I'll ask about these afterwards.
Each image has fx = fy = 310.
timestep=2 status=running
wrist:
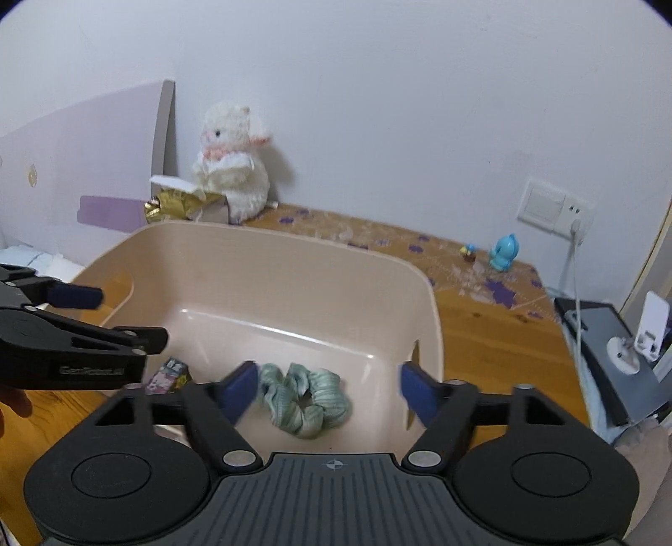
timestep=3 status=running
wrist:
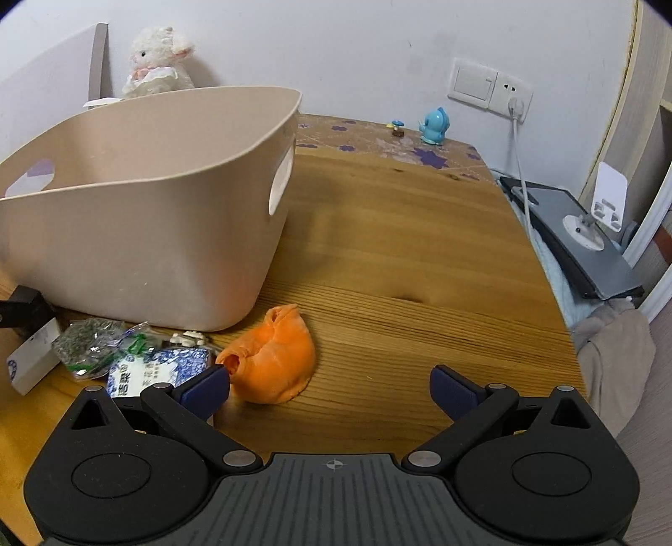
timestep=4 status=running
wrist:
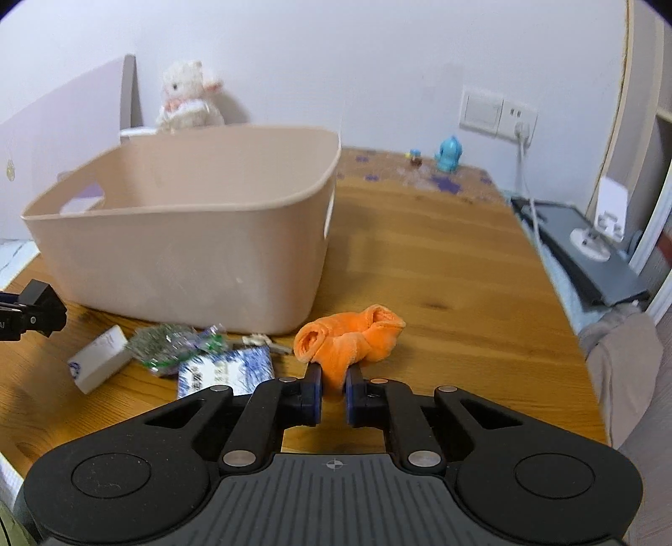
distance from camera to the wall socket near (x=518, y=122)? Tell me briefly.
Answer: Maybe 506 millimeters.
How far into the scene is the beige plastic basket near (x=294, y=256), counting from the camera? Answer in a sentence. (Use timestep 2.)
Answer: It's about 296 millimeters away.
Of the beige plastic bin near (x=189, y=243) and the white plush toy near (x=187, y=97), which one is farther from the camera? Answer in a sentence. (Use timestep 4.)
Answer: It would be the white plush toy.
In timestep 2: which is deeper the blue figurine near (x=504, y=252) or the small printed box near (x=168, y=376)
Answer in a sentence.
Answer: The blue figurine is more distant.
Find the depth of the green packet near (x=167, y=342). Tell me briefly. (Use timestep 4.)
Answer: 195 millimeters or so.
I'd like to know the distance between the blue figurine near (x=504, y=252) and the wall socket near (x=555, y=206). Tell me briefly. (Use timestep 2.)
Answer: About 162 millimeters apart.
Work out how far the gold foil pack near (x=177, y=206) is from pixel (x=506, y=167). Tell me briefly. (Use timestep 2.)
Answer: Approximately 604 millimeters.
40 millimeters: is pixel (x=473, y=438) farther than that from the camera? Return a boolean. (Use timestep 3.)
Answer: True
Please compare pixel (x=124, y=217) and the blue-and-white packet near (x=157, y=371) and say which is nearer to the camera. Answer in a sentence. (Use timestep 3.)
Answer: That's pixel (x=124, y=217).
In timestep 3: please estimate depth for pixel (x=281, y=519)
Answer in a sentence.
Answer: That's 41 millimeters.
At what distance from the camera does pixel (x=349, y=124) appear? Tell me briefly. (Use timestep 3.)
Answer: 526 millimeters from the camera.
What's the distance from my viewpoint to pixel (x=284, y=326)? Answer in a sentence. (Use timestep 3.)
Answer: It's roughly 178 millimeters from the lens.
